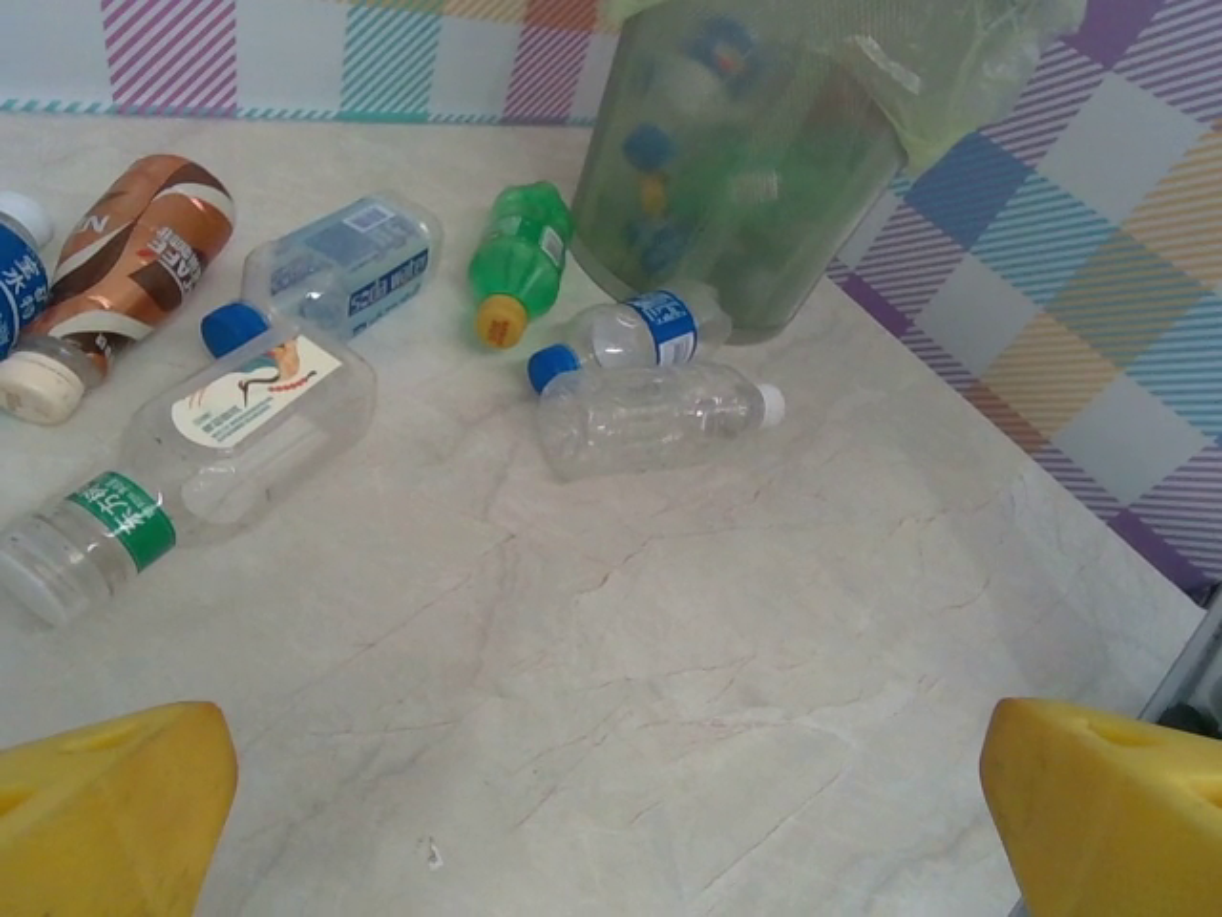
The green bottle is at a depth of 47.1 cm.
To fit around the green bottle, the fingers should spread 5.5 cm.
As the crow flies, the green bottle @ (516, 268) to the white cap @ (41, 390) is 25.8 cm.
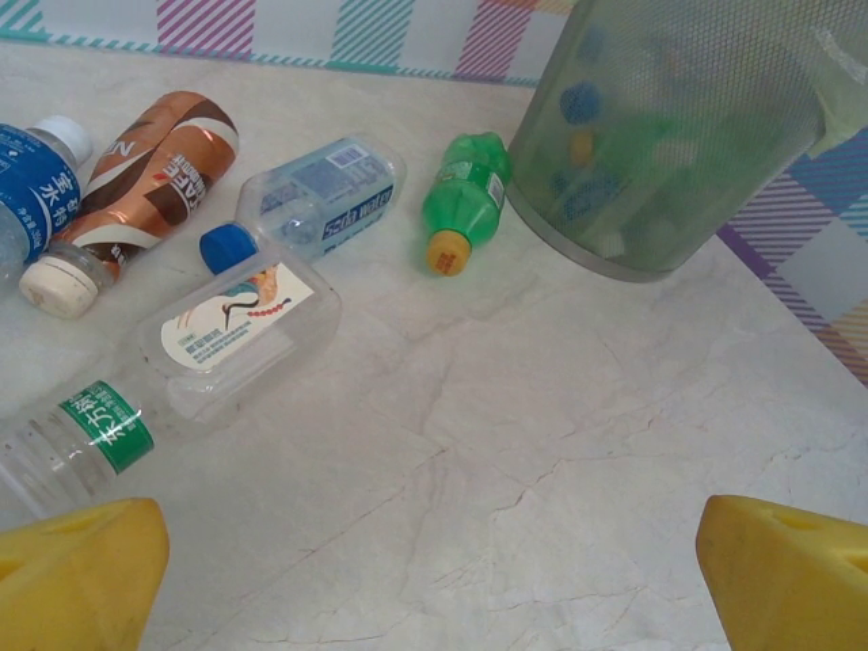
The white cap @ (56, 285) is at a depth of 26.8 cm.
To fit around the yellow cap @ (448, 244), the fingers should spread 3.0 cm.
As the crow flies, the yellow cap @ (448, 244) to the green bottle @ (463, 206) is 3.7 cm.
